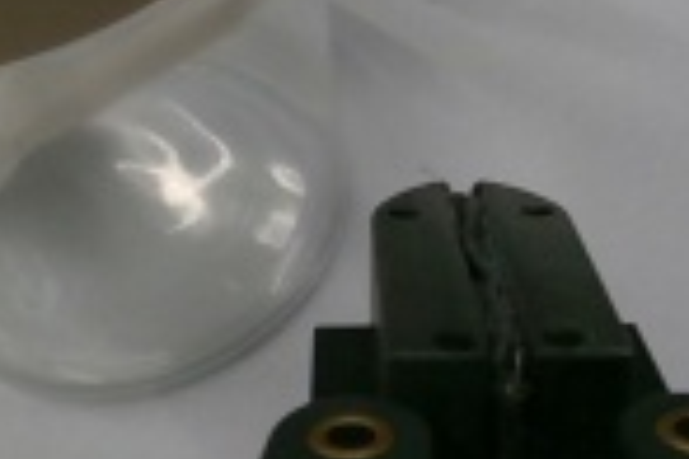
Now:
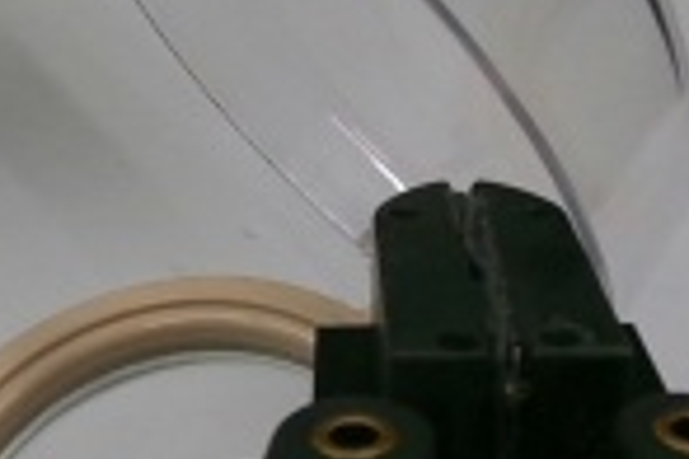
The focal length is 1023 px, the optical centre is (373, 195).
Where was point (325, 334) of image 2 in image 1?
on the gripper
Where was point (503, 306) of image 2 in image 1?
on the gripper
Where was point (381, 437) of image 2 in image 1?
on the gripper
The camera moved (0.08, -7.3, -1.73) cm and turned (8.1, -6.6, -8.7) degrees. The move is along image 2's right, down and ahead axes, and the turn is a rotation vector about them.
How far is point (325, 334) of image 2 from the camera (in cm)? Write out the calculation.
Match in image 1: it moves with the camera, so can't triangulate
Depth by eye ≈ 9.2 cm
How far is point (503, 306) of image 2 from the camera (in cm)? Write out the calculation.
Match in image 1: it moves with the camera, so can't triangulate
Depth by eye ≈ 8.4 cm
